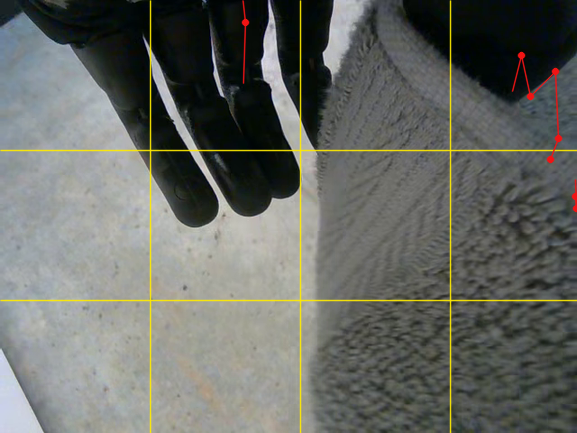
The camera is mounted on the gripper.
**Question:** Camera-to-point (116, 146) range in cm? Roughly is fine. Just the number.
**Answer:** 72

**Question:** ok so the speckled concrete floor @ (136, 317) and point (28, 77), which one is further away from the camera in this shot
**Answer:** point (28, 77)

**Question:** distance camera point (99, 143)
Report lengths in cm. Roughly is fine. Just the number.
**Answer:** 73

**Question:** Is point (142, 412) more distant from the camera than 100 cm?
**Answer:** no

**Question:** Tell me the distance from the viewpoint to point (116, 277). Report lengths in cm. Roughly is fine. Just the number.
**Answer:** 62

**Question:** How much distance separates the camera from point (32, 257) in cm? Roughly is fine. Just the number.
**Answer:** 67

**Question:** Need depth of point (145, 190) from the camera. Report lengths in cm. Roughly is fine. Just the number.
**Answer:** 67

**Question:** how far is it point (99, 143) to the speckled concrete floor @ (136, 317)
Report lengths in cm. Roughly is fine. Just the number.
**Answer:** 38

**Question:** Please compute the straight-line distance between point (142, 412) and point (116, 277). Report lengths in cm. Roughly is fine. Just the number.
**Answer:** 23

